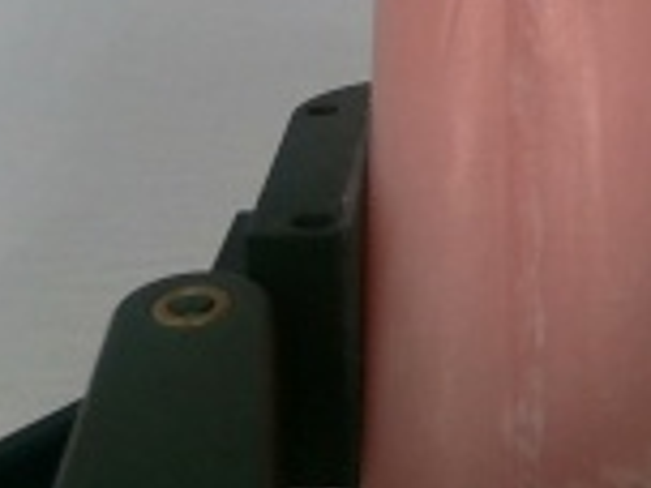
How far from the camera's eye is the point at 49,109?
0.162m

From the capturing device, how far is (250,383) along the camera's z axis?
0.068 m

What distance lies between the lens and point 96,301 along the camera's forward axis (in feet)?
0.507

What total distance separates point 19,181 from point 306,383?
9.6cm

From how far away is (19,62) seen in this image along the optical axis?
164 mm

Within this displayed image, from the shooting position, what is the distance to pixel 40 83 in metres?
0.163

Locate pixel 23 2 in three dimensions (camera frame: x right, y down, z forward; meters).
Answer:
(-0.051, -0.042, 0.166)

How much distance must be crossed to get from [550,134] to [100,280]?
0.103 meters

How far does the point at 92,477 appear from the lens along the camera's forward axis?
5.9 cm

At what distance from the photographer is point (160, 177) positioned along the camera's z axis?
0.516 feet

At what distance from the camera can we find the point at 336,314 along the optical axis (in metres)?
0.077

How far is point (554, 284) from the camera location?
0.215 feet

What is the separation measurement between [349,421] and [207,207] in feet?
0.270

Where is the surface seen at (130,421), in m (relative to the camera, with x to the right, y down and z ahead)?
(-0.012, 0.012, 0.064)

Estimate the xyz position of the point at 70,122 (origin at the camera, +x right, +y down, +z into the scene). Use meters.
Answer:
(-0.041, -0.020, 0.161)
